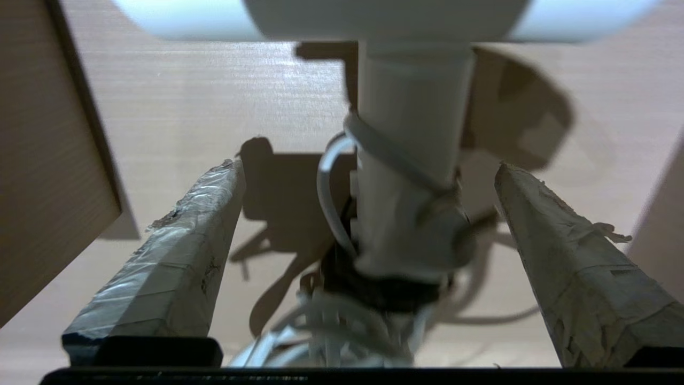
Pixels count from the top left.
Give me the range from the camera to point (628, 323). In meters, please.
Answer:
0.065
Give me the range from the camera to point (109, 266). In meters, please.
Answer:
0.190
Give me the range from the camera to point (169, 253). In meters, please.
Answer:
0.083
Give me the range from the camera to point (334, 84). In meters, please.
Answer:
0.153
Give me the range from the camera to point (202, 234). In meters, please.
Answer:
0.090
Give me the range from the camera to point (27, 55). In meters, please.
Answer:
0.129
